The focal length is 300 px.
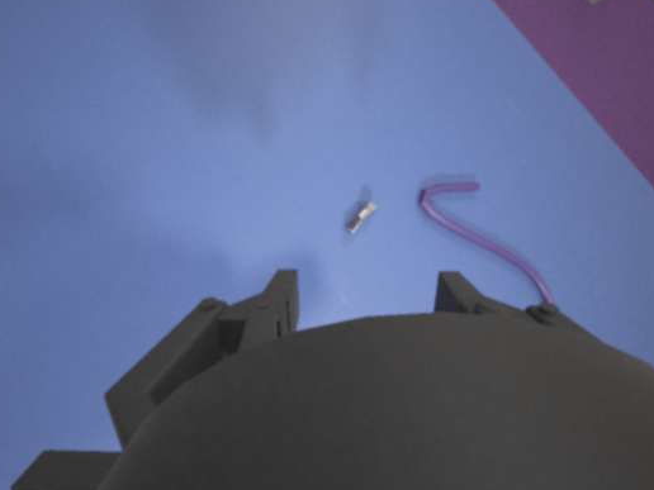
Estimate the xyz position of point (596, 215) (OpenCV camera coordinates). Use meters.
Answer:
(0.267, -0.032, 0.290)

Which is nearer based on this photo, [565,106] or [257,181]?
[257,181]

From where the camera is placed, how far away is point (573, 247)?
27.0 cm

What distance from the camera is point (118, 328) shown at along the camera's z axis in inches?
5.75

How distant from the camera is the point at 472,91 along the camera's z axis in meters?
0.256

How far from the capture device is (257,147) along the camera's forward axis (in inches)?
7.15

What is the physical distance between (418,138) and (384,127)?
3.0 centimetres

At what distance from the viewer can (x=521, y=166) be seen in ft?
0.864

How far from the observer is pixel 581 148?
30.0 cm

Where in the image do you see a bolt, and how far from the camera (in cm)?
(361, 217), 19.1 cm

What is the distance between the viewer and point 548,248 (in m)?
0.258

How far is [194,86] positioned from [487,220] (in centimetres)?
22.9

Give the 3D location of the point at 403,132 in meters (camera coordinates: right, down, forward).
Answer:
(0.059, -0.088, 0.223)

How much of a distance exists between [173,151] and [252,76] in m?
0.071

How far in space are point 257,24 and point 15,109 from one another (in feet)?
0.464

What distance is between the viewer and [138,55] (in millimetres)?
166
